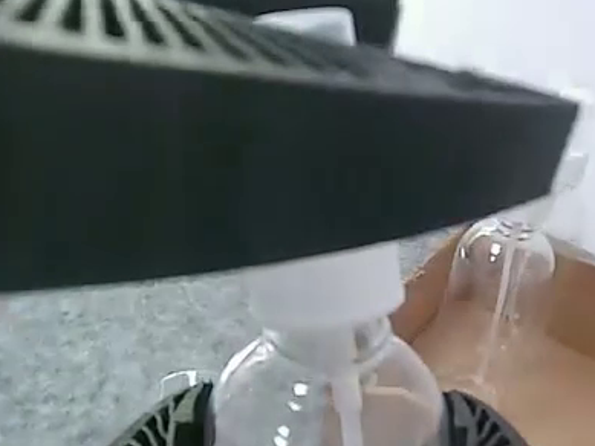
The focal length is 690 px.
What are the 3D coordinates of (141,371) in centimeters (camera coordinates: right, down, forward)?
(-7.4, 7.1, 33.1)

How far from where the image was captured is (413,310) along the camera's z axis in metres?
0.35

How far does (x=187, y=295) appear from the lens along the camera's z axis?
1.278 ft

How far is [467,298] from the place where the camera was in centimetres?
29.9

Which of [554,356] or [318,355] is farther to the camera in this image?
[554,356]

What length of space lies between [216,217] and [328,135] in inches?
0.51

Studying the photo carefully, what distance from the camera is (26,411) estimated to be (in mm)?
303

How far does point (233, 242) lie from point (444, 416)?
0.235 feet

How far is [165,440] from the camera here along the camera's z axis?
0.346 feet

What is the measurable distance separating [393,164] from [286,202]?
0.01 metres

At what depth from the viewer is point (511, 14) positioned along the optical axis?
1.598ft

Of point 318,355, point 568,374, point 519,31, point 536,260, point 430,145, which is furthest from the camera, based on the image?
point 519,31

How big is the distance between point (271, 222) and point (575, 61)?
0.46 meters

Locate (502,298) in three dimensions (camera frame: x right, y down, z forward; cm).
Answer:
(8.7, 3.2, 28.7)

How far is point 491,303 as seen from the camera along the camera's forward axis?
0.29 m

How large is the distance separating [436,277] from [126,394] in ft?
0.56

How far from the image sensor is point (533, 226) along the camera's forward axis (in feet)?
0.91

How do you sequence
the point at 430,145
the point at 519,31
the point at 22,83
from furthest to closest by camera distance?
the point at 519,31 → the point at 430,145 → the point at 22,83

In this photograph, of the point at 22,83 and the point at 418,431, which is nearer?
the point at 22,83

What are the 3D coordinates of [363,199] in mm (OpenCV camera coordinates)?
(7, -2, 70)

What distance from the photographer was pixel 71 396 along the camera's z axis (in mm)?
313

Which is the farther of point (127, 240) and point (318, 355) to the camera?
point (318, 355)

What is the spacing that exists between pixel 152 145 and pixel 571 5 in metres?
0.46
